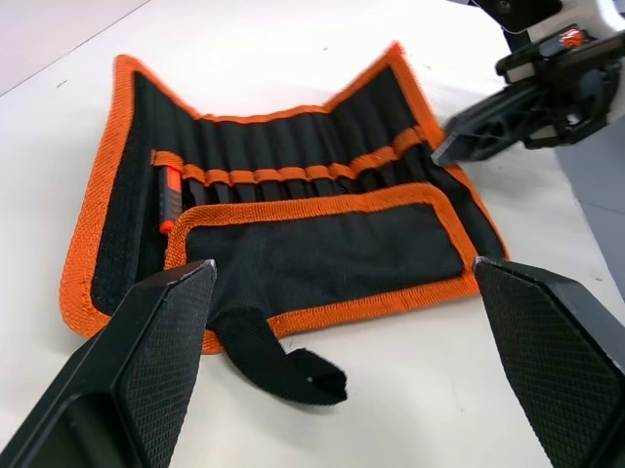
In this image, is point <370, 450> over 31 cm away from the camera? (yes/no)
no
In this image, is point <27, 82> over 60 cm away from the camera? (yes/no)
no
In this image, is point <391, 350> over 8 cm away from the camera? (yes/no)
yes
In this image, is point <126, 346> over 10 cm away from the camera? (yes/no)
no
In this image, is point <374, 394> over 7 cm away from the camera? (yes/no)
yes
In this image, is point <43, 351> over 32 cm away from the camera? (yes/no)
no
